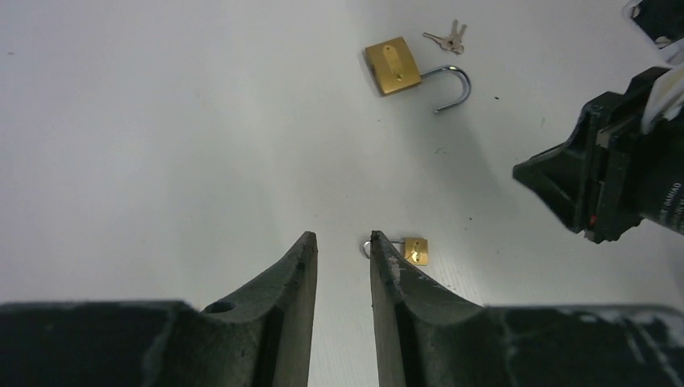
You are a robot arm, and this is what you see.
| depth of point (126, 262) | 15.8 inches. |
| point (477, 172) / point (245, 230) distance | 11.2 inches. |
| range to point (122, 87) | 17.4 inches. |
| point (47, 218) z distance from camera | 16.2 inches. |
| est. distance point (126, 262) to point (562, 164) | 17.7 inches. |
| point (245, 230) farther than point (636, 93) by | 8.4 inches. |
